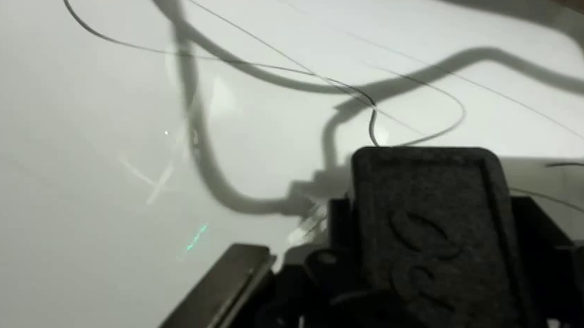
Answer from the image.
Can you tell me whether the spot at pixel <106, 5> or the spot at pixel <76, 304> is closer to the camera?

That would be the spot at pixel <76, 304>.

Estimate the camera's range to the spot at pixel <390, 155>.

16.3 centimeters.

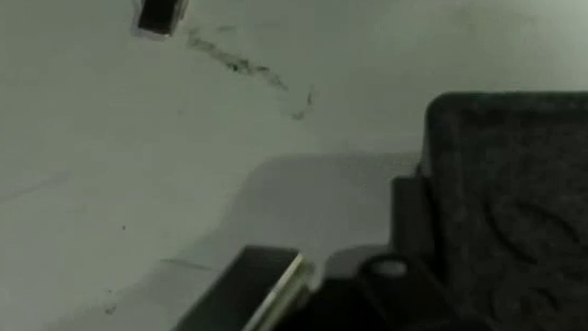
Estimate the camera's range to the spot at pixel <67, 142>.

23.4 centimeters.

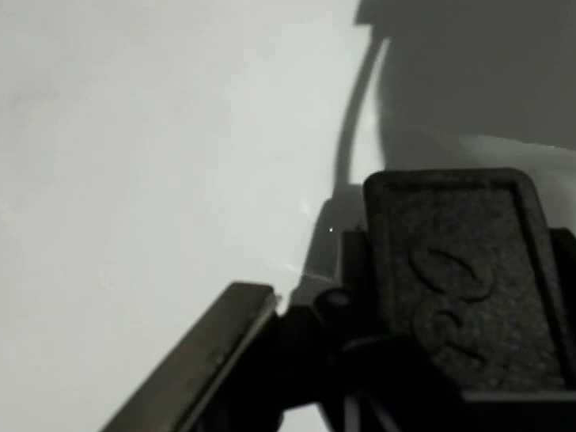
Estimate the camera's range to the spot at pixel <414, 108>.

22.2 centimeters.

